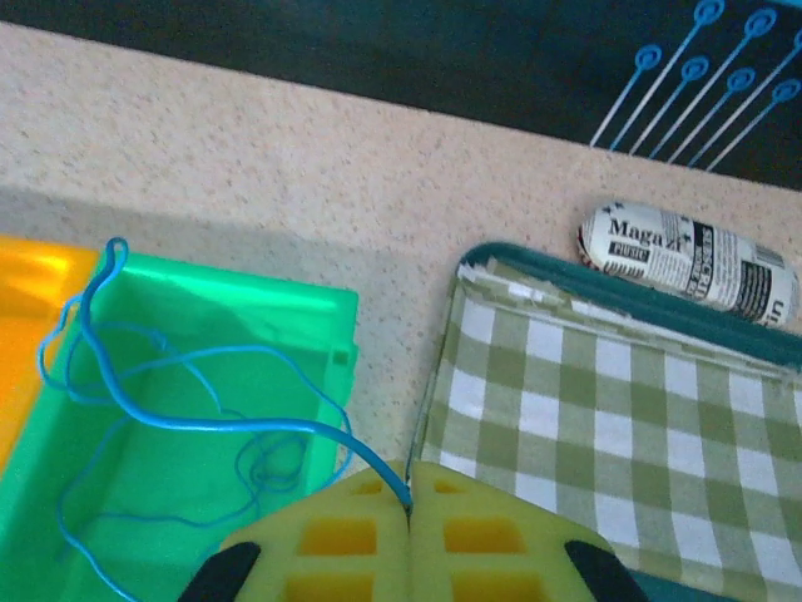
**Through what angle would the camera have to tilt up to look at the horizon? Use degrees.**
about 62 degrees

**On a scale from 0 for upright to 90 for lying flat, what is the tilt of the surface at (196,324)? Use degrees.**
about 1 degree

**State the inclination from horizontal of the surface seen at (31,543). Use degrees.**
about 89 degrees

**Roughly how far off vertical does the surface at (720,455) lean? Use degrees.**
about 90 degrees

